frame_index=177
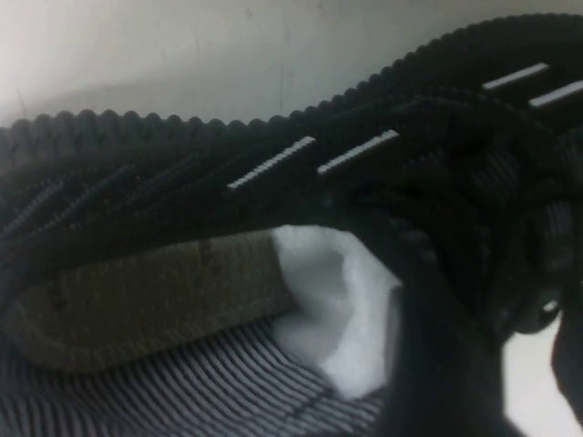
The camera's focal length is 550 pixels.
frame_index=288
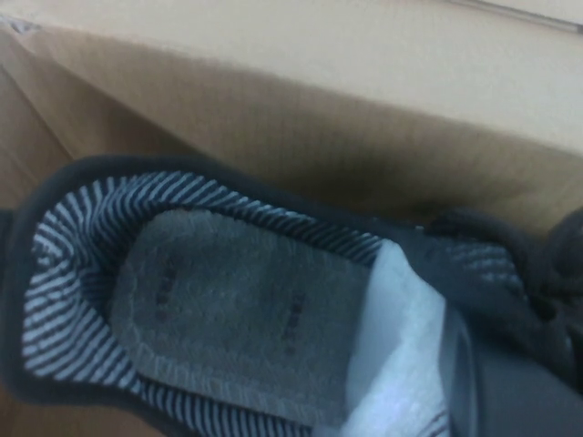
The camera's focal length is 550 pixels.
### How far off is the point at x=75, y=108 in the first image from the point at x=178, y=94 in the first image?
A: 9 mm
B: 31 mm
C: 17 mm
B

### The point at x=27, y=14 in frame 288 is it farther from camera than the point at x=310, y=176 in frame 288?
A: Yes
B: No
B

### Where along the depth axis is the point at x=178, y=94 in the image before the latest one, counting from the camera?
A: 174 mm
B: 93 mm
A

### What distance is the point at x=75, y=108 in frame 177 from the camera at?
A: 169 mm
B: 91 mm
A

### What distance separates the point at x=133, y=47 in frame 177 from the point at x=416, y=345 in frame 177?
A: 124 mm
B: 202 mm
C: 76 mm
A

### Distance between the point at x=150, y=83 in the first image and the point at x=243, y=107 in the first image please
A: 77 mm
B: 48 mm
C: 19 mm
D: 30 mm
D

